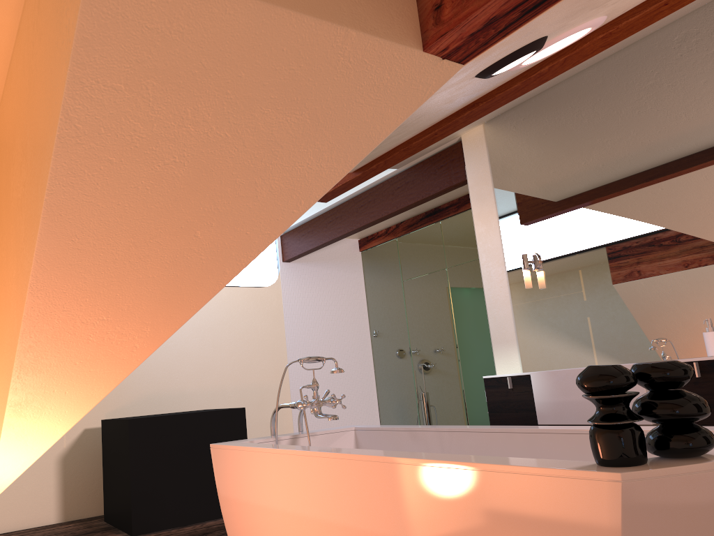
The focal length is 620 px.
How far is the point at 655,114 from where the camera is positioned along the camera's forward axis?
10.4 ft

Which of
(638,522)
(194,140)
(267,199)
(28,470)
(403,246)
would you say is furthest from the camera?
(403,246)

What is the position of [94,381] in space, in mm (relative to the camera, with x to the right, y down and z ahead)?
(-783, 264, 1843)

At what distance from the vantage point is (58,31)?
1178 mm

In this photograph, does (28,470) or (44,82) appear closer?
(44,82)

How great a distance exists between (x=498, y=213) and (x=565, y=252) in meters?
0.59

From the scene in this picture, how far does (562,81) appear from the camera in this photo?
3.66 m

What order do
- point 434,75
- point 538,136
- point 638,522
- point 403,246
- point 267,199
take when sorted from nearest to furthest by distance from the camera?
1. point 638,522
2. point 434,75
3. point 267,199
4. point 538,136
5. point 403,246

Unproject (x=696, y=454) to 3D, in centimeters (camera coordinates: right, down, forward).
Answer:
(69, 33, 126)

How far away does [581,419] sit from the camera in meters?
2.98

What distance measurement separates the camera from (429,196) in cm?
462

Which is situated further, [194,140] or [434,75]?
[434,75]

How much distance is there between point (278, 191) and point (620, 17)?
1.54 meters

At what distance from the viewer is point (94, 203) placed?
1.33 m

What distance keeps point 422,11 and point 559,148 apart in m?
2.53

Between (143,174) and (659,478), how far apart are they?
1.21 metres

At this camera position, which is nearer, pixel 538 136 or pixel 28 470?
pixel 538 136

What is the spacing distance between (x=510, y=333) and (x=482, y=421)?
6.08 ft

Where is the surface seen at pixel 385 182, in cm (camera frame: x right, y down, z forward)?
(23, -90, 506)

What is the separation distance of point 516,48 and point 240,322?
471 centimetres

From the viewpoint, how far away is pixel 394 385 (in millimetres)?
6574

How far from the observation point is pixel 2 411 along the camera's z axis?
1.86 metres

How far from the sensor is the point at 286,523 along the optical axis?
2.28m
